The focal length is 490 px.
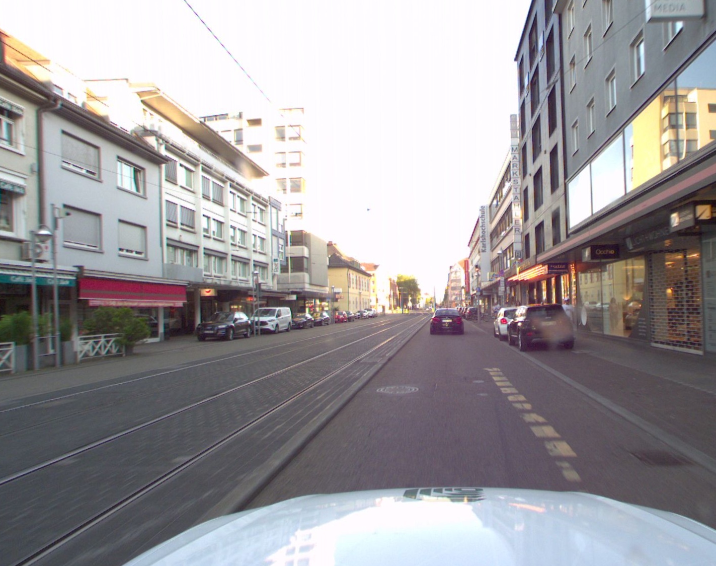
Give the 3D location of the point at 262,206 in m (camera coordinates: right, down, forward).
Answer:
(-8.49, -7.05, 48.58)

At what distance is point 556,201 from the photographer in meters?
25.3

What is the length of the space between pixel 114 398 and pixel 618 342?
1504 centimetres

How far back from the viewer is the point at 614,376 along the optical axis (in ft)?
30.1

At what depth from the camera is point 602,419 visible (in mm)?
6005

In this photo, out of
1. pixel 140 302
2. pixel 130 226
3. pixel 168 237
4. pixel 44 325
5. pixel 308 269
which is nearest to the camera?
pixel 44 325

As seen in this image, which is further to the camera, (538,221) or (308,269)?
(308,269)

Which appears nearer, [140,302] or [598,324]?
[598,324]

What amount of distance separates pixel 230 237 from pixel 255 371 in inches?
1162

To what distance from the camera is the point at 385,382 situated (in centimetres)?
991

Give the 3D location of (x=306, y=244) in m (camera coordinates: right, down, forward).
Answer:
(-5.80, -4.71, 63.42)

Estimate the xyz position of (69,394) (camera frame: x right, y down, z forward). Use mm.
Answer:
(-5353, 2120, 10272)

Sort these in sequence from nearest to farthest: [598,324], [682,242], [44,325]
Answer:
[682,242], [44,325], [598,324]

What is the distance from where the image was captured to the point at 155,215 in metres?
30.6

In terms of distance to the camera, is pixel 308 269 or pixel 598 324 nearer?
pixel 598 324

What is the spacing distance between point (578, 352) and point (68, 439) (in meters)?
12.7

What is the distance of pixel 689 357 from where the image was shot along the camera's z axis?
11.0 m

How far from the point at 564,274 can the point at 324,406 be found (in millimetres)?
21871

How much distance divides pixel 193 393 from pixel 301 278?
52186mm

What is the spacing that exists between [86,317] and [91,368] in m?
8.57

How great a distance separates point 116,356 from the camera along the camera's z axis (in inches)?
826

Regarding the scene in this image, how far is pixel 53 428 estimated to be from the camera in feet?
23.2

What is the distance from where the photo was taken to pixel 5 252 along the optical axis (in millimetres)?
20856
